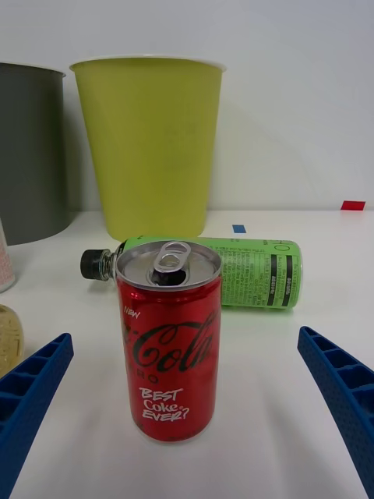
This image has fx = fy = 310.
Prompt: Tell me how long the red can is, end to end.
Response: about 4.3 inches

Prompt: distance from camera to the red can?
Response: about 5.5 inches

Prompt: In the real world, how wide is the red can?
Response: about 1.9 inches

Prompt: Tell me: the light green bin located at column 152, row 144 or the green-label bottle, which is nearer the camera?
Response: the green-label bottle

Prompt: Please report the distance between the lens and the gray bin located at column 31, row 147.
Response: about 15.9 inches

